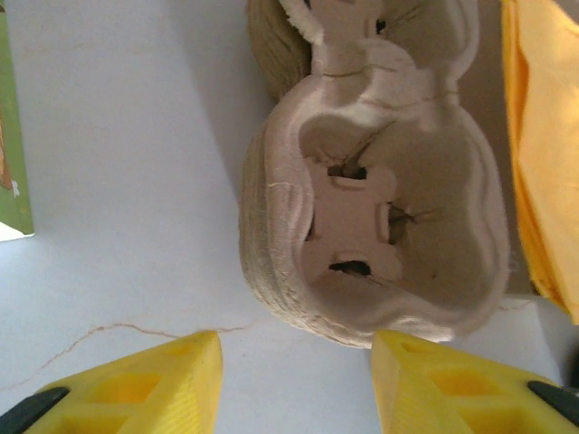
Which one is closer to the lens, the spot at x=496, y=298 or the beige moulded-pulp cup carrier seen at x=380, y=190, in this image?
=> The spot at x=496, y=298, by the look of it.
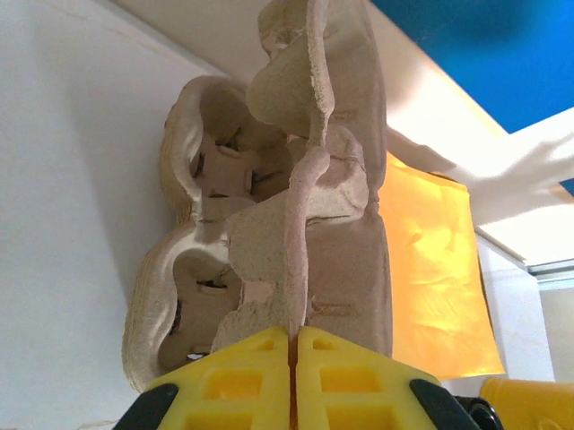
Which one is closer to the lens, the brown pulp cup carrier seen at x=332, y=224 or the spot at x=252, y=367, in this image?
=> The spot at x=252, y=367, by the look of it.
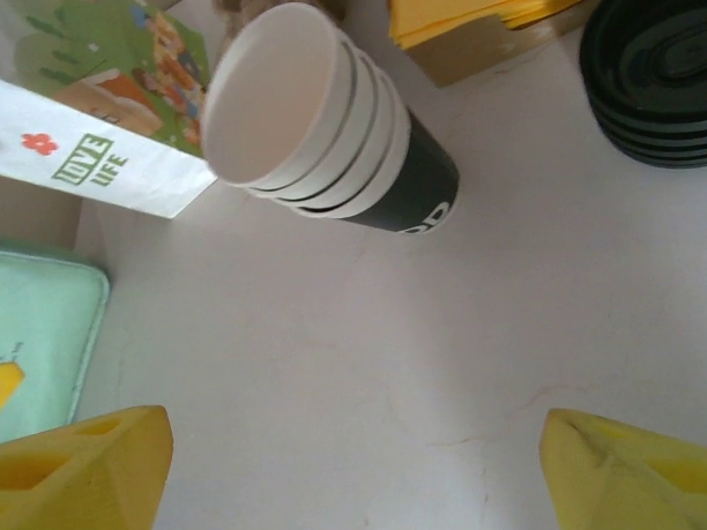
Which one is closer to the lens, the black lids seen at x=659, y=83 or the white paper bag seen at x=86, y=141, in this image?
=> The black lids, by the look of it.
